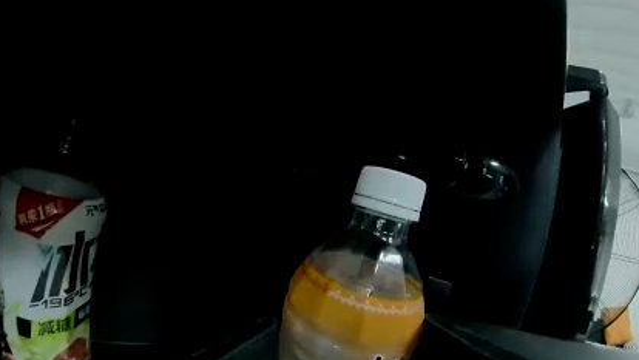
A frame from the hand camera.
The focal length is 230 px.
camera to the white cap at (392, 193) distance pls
8.7 centimetres or so.
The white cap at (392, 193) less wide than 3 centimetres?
yes
